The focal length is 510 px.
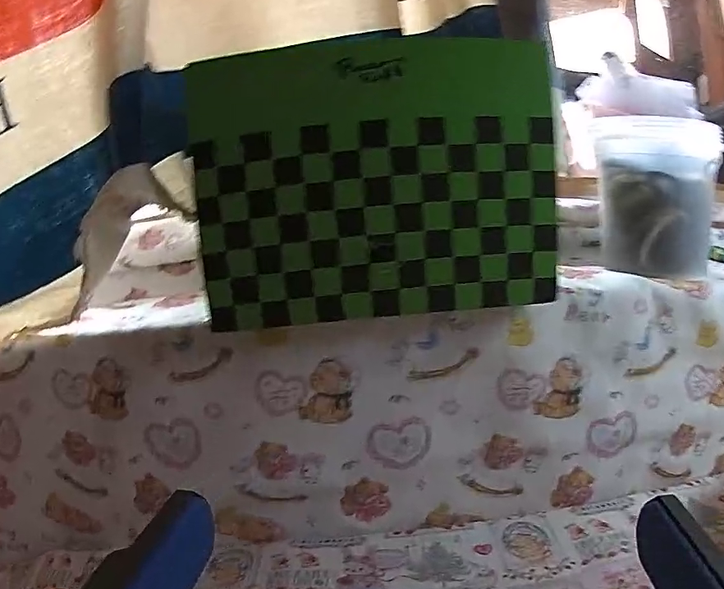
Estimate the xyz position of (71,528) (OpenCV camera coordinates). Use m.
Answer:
(-0.208, 0.152, 0.280)

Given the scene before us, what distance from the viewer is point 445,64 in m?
0.21

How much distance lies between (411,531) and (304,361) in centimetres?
12.3

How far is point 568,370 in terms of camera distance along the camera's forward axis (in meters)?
0.27

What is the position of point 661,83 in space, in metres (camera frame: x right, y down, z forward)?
(0.304, -0.233, 0.431)

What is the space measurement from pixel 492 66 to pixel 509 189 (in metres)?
0.06

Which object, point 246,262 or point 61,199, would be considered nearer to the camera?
point 246,262

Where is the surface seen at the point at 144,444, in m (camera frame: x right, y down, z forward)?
(-0.131, 0.084, 0.271)

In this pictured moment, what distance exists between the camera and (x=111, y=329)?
0.26m

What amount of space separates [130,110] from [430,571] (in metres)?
0.29

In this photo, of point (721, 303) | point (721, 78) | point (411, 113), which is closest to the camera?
point (411, 113)

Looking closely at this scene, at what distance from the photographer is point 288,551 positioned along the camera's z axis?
0.880ft

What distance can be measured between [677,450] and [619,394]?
0.07m

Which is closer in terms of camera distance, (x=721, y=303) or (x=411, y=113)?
(x=411, y=113)

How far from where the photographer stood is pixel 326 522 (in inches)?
11.03

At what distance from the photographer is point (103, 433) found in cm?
26.9

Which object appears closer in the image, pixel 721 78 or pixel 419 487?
pixel 419 487

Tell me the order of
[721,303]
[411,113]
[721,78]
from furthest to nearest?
[721,78]
[721,303]
[411,113]

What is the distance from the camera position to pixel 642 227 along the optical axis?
0.28 m

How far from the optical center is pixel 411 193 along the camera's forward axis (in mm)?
226

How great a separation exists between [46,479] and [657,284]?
408 millimetres

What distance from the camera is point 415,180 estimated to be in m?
0.23

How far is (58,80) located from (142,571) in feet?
0.96
